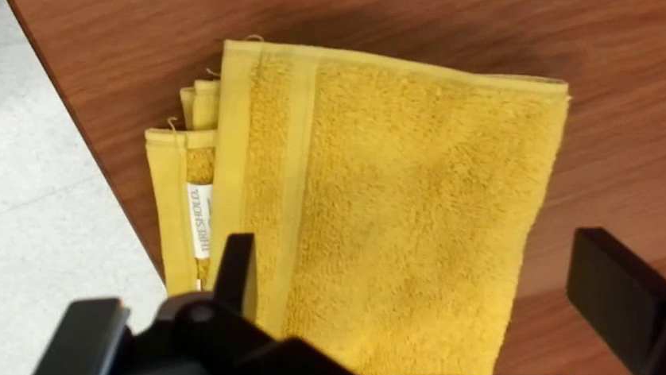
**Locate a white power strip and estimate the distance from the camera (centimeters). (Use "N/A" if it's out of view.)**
N/A

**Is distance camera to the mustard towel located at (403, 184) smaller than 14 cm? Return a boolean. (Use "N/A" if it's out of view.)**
false

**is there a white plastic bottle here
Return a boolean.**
false

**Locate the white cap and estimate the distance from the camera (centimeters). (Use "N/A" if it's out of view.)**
N/A

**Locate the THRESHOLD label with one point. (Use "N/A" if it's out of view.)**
(201, 220)

